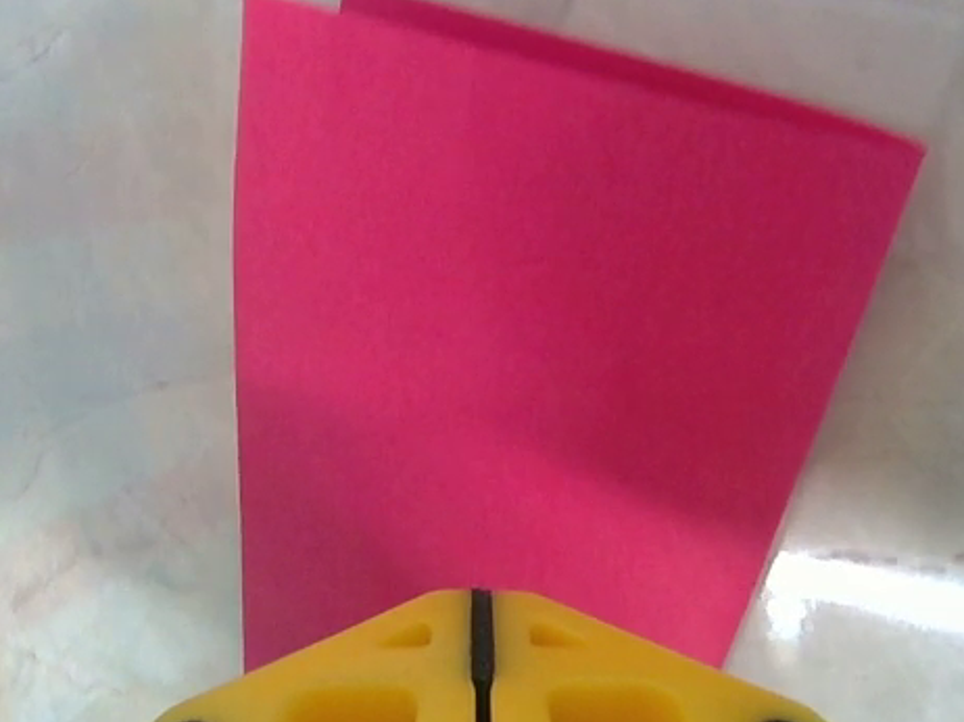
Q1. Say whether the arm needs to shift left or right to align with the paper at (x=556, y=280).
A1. right

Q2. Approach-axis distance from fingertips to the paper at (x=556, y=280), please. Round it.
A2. 0.04 m

